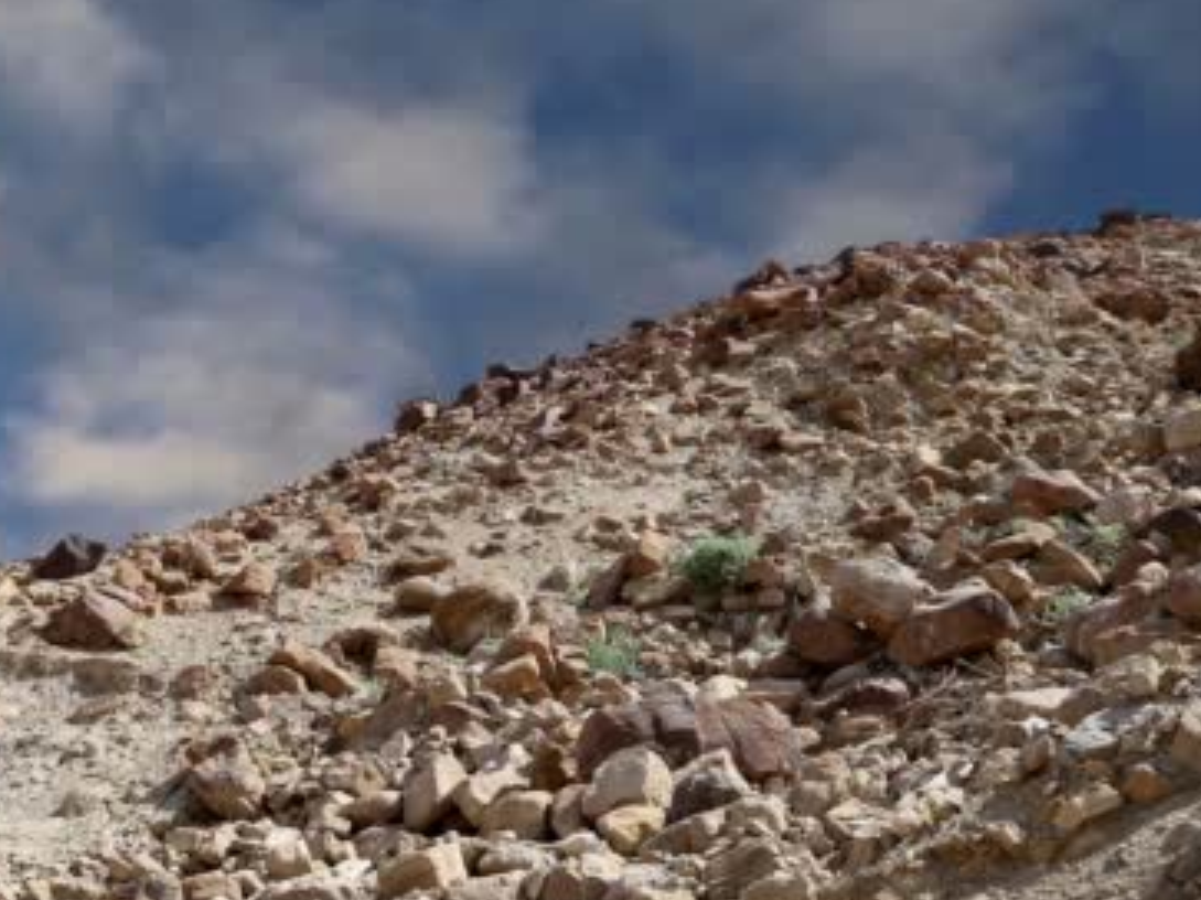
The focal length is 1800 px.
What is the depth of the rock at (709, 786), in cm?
646.3
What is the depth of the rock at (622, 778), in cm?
659.0
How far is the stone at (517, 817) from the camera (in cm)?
676.2
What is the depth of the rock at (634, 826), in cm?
634.4
